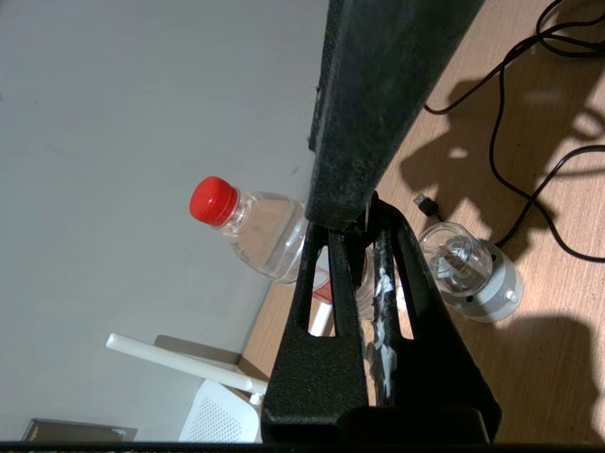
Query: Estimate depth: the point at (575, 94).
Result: ~36 cm.
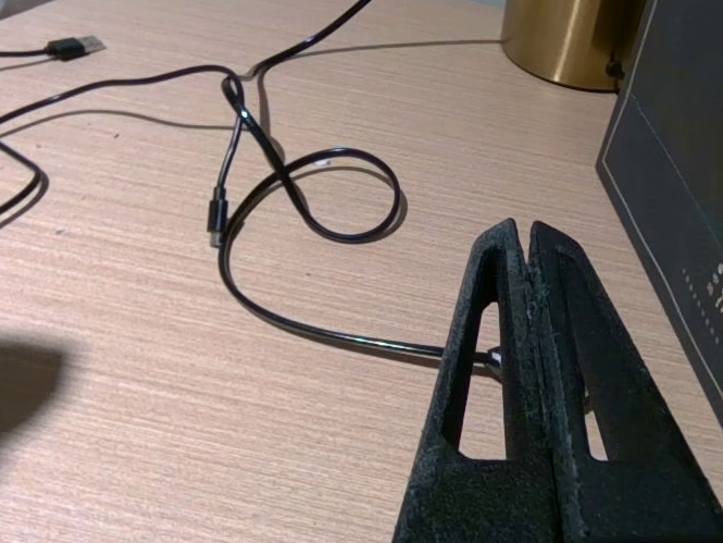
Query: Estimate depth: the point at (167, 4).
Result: ~54 cm.
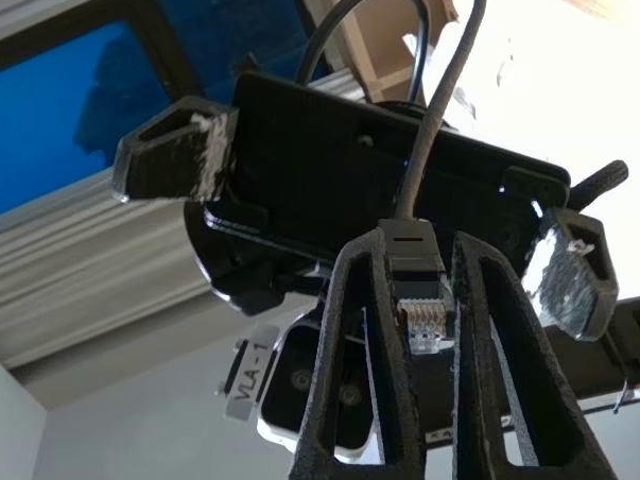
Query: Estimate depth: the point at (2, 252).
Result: ~305 cm.
